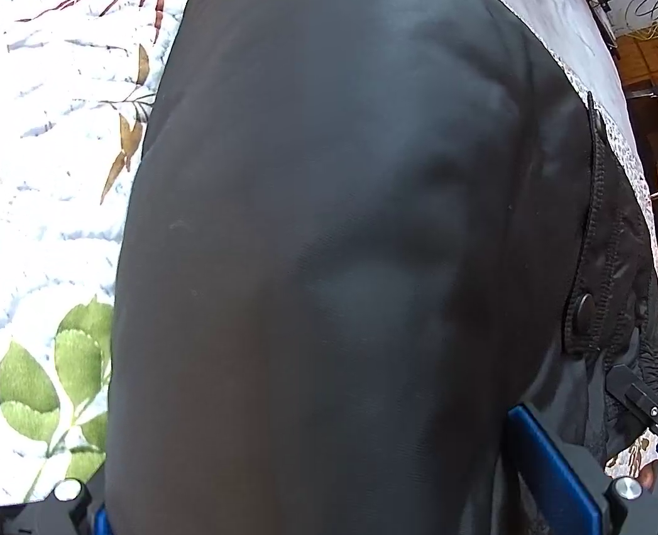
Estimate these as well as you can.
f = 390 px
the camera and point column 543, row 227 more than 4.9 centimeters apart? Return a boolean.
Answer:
True
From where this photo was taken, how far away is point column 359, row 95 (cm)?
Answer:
Roughly 7.5 centimeters.
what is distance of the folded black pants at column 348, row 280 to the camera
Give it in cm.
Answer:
I'd say 6.7 centimeters.
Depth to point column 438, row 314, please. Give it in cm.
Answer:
Point column 438, row 314 sits about 7.5 centimeters away.
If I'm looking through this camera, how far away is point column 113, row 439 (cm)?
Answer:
Approximately 7.1 centimeters.
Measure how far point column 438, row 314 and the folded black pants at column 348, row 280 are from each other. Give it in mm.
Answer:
Straight line: 21 millimeters.
